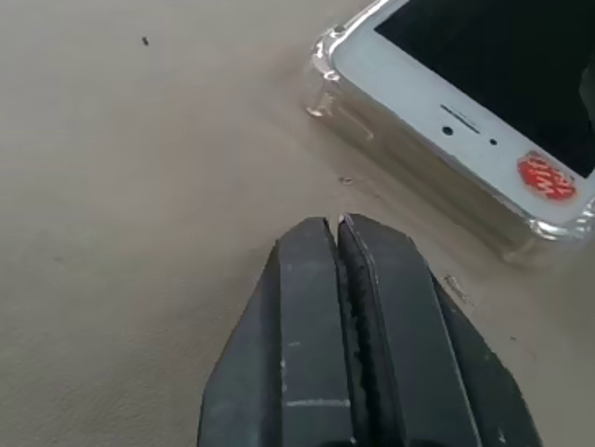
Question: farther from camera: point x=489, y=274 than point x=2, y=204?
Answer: yes

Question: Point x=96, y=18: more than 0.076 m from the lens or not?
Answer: yes

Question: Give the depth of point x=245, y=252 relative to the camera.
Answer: Its depth is about 0.106 m.

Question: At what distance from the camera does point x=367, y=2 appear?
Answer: Looks like 0.145 m.

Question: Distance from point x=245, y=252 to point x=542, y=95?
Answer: Looks like 0.069 m.

